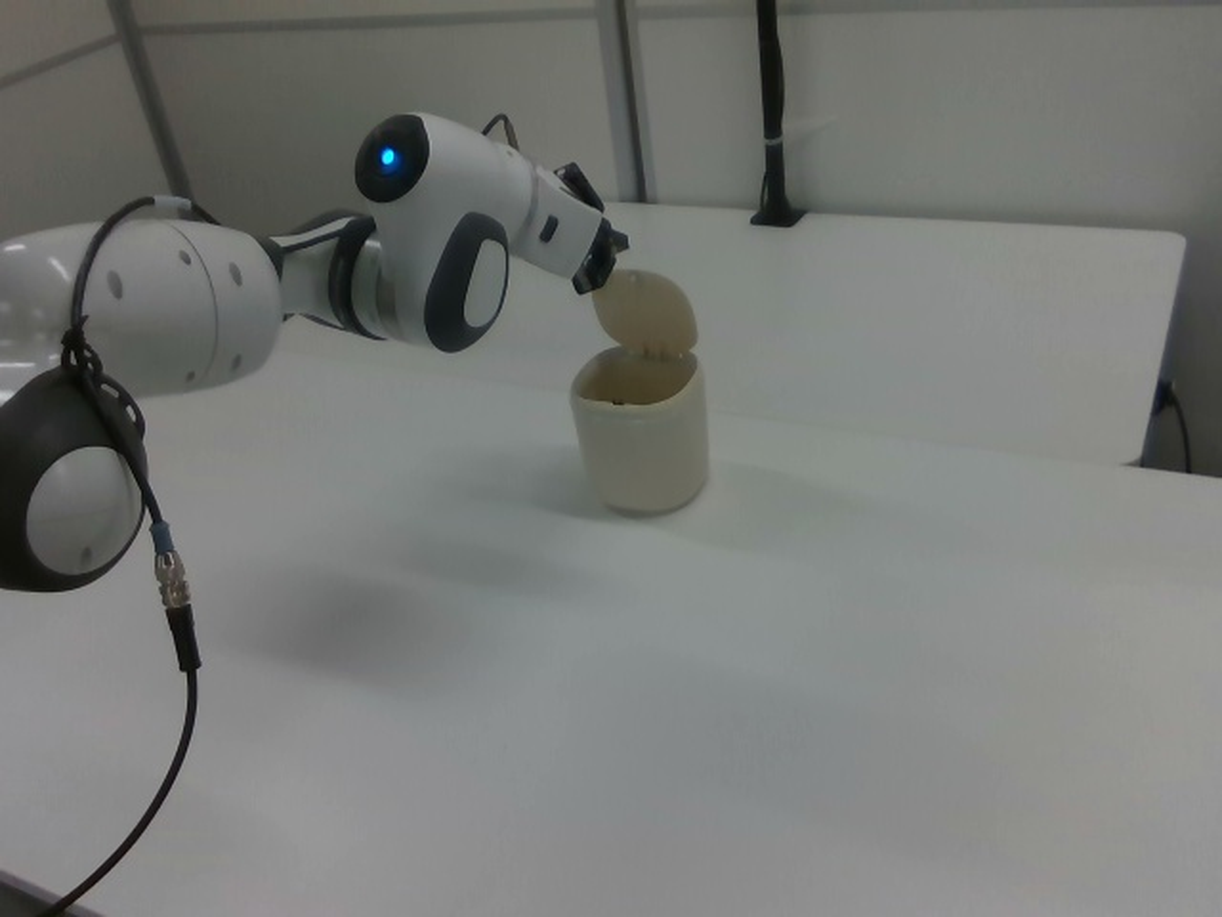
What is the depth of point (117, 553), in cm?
62.0
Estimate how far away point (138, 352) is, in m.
0.67
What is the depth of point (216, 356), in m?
0.71
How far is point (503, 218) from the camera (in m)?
0.95
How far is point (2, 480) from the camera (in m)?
0.56
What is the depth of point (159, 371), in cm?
68.7
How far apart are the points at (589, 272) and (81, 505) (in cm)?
60.5
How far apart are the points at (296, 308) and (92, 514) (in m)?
0.37
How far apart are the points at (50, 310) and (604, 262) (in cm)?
58.0
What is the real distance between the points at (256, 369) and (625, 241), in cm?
50.7
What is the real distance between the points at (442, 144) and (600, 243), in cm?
27.5
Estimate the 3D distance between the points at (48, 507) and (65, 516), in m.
0.01
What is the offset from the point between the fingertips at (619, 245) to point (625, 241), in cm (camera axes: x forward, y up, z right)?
-1.3, 0.1, 0.6
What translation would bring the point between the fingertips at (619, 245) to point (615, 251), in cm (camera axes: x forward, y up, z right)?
-2.7, -1.1, -0.4
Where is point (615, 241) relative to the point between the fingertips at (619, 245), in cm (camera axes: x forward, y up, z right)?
-3.3, -0.2, -0.4
